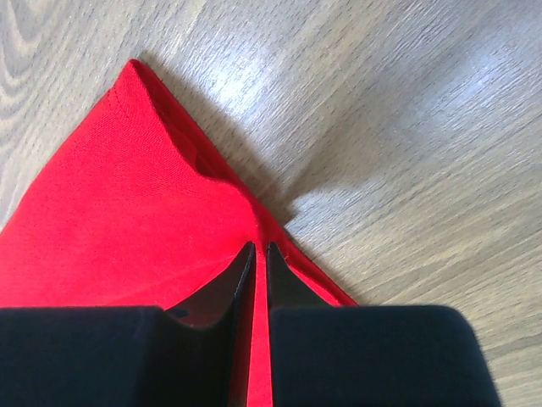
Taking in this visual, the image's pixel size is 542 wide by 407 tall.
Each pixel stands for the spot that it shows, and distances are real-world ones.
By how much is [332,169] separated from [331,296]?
76mm

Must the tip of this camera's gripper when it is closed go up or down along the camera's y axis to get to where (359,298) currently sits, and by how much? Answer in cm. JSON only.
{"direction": "down", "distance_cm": 3.3}

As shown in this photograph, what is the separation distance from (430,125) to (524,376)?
175 millimetres

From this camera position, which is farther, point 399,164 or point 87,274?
point 87,274

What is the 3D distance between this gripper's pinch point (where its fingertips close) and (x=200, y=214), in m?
0.041

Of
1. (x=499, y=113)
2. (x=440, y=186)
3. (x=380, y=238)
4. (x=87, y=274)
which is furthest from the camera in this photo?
(x=87, y=274)

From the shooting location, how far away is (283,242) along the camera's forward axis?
170 mm

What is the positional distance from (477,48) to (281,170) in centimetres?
8.6

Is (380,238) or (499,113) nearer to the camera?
(499,113)

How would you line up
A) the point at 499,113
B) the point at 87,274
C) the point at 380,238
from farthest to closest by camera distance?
the point at 87,274 → the point at 380,238 → the point at 499,113

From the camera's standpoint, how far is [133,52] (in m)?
0.137

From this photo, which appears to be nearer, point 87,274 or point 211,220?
point 211,220

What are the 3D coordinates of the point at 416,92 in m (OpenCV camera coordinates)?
(0.053, -0.042, 0.123)

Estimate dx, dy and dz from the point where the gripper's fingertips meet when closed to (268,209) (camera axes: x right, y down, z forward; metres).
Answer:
(0.004, -0.018, 0.018)

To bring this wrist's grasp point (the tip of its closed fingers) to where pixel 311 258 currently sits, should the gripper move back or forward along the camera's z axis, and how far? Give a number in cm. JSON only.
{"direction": "forward", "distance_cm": 3.1}

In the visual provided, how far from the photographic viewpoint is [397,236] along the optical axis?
0.160 m

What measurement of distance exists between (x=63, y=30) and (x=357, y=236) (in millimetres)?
160

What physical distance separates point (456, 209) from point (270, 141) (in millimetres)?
88

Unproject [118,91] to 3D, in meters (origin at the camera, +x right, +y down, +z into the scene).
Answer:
(-0.065, -0.048, 0.139)

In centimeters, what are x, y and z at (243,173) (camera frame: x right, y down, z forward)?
(-1.4, -1.5, 15.8)

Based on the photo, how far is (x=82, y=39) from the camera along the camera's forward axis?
13.8 centimetres

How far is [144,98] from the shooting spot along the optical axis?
0.449 feet

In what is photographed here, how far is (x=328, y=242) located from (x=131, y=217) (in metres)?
0.107

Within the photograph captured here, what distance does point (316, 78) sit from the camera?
0.127m

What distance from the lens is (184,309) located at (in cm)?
7.7

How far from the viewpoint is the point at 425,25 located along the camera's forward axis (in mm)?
111

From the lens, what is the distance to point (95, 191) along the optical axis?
176mm
